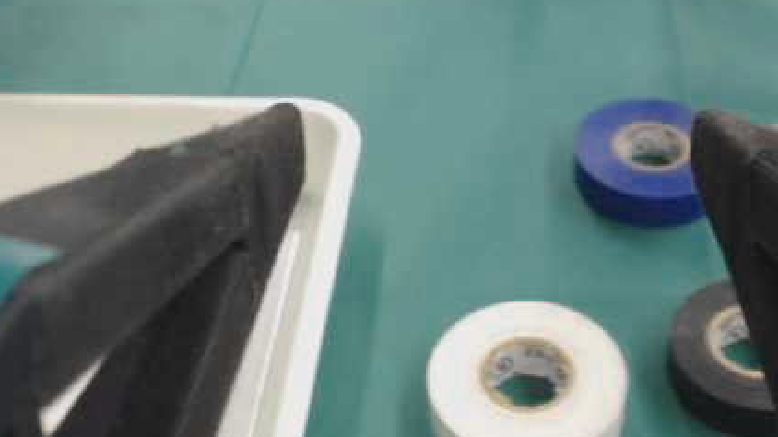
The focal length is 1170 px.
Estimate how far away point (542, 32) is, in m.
0.671
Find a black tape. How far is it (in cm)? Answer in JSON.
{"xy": [725, 393], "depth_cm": 44.3}
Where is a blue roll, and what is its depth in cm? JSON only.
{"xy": [635, 177], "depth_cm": 54.2}
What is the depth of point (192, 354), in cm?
13.3
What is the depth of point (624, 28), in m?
0.673
